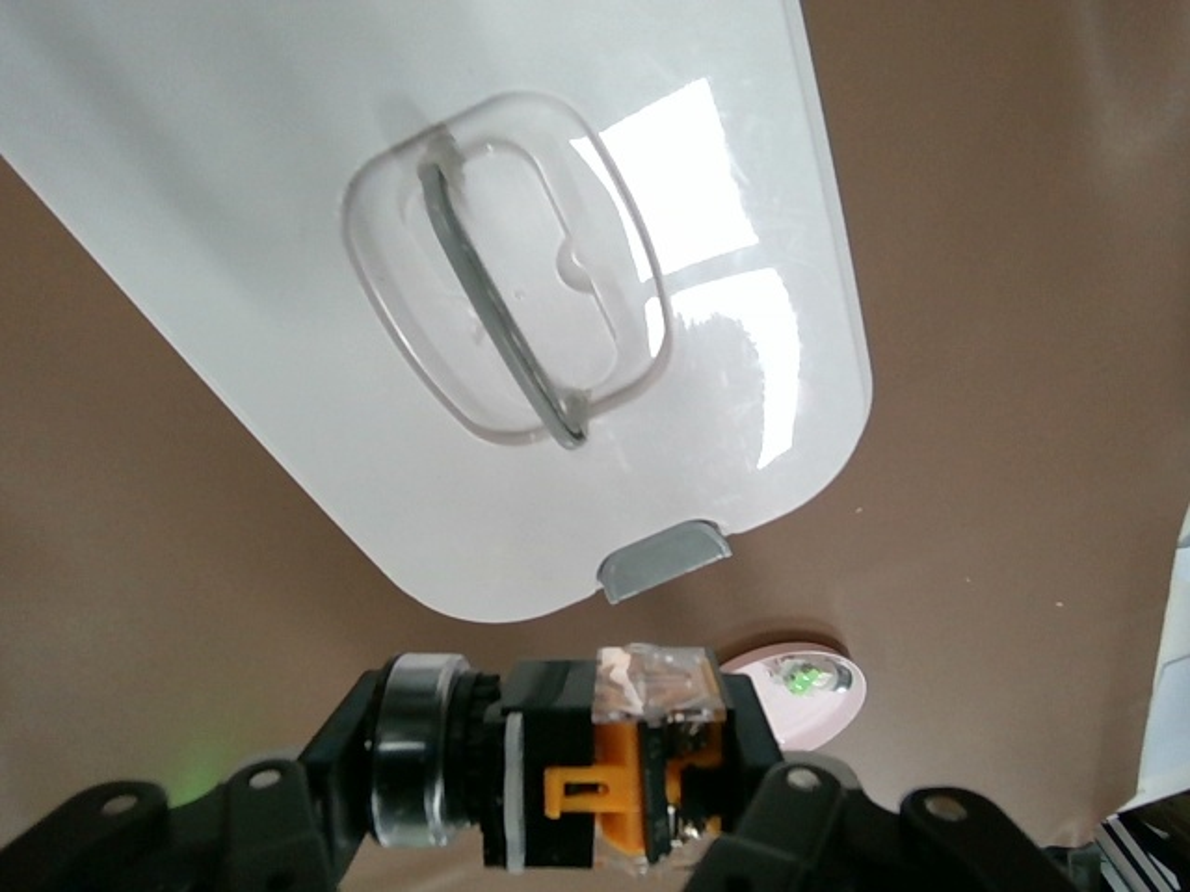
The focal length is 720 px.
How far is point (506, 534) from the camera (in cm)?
32.4
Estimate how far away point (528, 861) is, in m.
0.123
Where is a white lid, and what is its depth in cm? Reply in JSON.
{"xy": [279, 184], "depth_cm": 22.5}
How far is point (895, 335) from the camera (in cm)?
47.7
